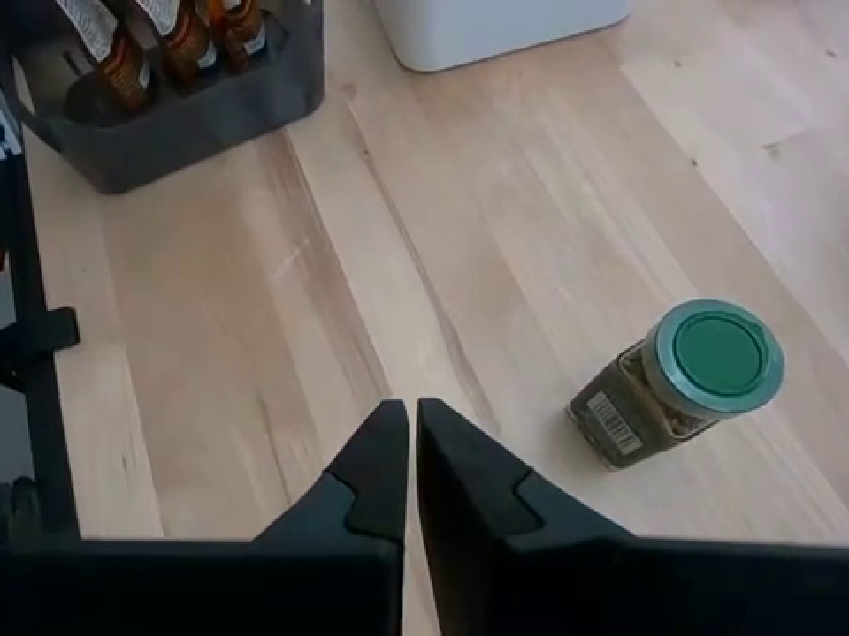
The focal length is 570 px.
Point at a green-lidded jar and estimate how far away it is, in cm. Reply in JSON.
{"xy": [697, 373], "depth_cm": 20.5}
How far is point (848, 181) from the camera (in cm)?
35.0
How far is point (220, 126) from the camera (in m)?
0.378
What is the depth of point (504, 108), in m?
0.394
